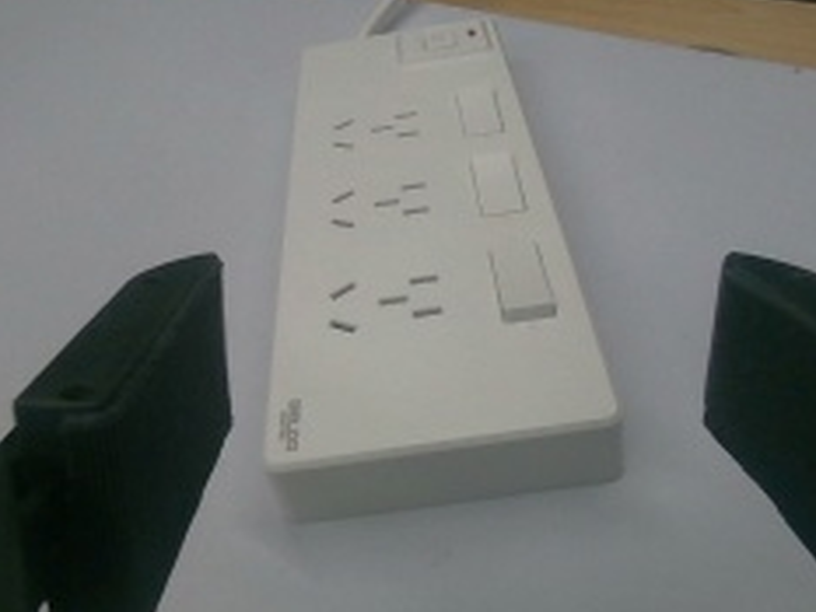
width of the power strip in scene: 8.2 cm
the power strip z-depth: 18.4 cm
